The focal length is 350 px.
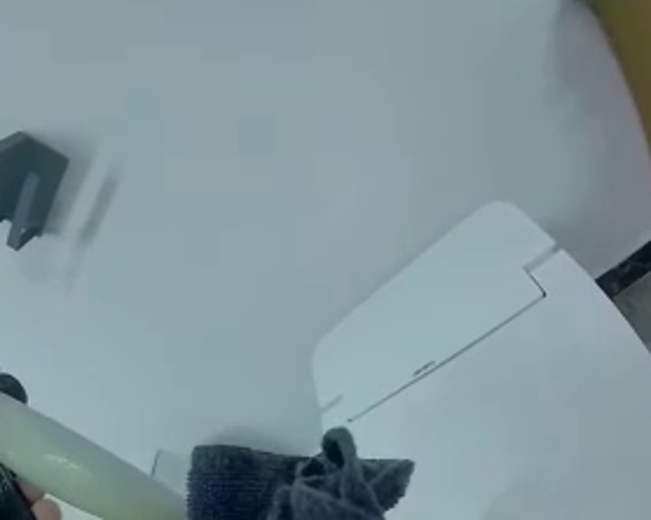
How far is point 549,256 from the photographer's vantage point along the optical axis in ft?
1.324

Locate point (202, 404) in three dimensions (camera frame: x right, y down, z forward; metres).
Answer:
(-0.330, 0.372, 0.846)

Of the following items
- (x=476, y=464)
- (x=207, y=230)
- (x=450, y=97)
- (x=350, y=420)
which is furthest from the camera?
(x=207, y=230)

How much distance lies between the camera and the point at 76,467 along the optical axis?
3.62 inches

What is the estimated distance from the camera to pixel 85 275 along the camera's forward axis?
623 mm

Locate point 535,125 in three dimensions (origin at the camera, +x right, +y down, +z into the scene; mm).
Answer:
(344, -240, 582)

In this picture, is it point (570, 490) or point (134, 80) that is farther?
point (134, 80)

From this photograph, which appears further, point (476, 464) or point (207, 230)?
point (207, 230)

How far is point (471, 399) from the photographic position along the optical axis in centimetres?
36.1

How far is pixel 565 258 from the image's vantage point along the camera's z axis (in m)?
0.385

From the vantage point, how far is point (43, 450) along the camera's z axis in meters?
0.091

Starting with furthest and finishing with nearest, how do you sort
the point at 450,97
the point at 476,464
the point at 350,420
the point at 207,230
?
the point at 207,230 → the point at 450,97 → the point at 350,420 → the point at 476,464

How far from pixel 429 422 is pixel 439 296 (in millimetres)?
179

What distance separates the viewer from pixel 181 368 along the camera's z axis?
0.779 meters

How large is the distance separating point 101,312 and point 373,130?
62.9 cm

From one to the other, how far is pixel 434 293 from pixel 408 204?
0.660 ft

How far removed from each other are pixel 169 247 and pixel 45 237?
0.247 meters

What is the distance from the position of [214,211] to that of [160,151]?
5.18 inches

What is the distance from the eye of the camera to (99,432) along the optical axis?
0.865m

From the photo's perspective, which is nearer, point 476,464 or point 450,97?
point 476,464

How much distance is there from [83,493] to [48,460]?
0.061ft

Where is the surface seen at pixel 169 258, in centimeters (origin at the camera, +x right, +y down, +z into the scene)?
(-28.8, -1.4, 63.7)

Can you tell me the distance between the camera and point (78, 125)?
49.5 centimetres
